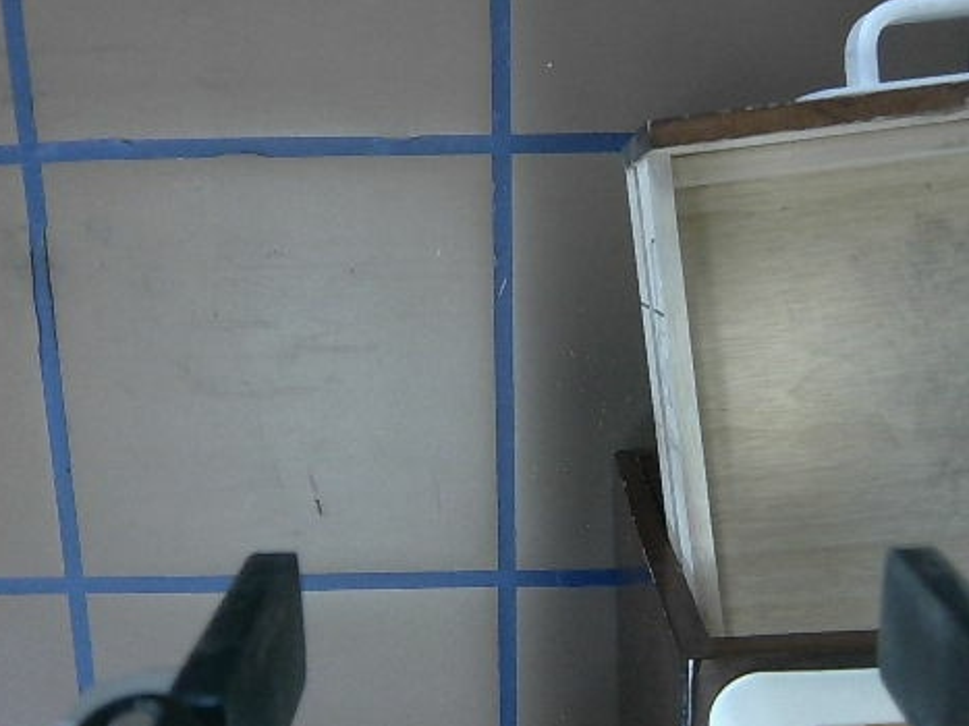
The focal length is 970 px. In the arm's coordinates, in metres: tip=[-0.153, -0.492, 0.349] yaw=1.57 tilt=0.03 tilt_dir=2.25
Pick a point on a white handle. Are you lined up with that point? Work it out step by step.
White handle: pixel (943, 5)
Where the gripper would land: (543, 272)
Gap right in the picture ~ 0.140 m
Gap up in the picture ~ 0.113 m
Picture right, in the arm's axes = (cos(yaw), sin(yaw)) = (cos(1.57), sin(1.57)) = (0.001, 1.000)
Picture up, in the arm's axes = (-sin(yaw), cos(yaw)) = (-1.000, 0.001)
Move = gap right * picture right + gap up * picture up = 0.140 * (0.001, 1.000) + 0.113 * (-1.000, 0.001) = (-0.113, 0.140) m
Target = tip + move = (-0.153, -0.492) + (-0.113, 0.140) = (-0.266, -0.352) m
Distance to move = sqrt((-0.113)**2 + 0.140**2) = 0.180 m
Lined up (within 0.02 m)? 0.180 >= 0.02, so no
